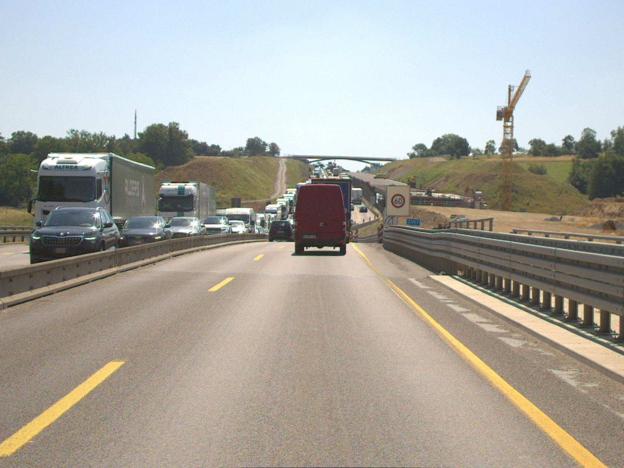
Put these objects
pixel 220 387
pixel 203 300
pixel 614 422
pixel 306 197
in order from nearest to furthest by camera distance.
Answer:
pixel 614 422
pixel 220 387
pixel 203 300
pixel 306 197

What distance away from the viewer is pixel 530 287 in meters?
23.4

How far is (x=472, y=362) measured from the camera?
14000 mm

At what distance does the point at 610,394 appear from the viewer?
455 inches

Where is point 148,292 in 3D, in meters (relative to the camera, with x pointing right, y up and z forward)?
(-3.04, -1.08, 24.91)

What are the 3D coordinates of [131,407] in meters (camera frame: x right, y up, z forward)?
(-1.41, -1.35, 10.46)

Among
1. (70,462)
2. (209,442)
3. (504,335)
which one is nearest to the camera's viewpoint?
(70,462)

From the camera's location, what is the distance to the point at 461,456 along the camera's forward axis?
8.55 metres

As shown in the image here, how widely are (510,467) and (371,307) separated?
13249mm

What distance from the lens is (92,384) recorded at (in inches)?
467

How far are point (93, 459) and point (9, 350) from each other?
6.59 m

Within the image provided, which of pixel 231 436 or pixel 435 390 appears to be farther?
pixel 435 390

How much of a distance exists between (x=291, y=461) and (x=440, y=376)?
4669mm

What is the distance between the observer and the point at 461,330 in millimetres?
17658

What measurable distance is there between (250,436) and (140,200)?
50502 mm

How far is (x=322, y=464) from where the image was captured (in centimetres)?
825

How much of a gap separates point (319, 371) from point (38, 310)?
846cm

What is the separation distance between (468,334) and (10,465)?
32.3 feet

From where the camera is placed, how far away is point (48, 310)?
20346 mm

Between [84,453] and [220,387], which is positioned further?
[220,387]

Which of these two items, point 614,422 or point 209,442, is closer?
point 209,442

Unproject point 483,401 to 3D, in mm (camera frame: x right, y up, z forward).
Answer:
(1418, -1373, 11037)

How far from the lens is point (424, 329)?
17.8 meters
